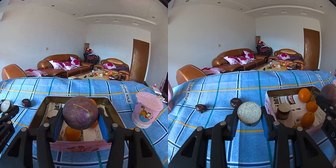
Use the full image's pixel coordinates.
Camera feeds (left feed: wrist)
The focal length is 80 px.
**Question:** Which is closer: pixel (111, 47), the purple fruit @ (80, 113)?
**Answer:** The purple fruit @ (80, 113).

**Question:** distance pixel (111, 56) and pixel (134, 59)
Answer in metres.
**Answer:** 1.23 m.

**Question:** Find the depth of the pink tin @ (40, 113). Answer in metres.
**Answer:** 0.18 m.

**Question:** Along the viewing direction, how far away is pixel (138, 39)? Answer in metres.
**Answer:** 2.81 m.

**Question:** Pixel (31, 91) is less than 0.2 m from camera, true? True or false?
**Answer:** False.

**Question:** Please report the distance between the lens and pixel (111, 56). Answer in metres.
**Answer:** 3.77 m.

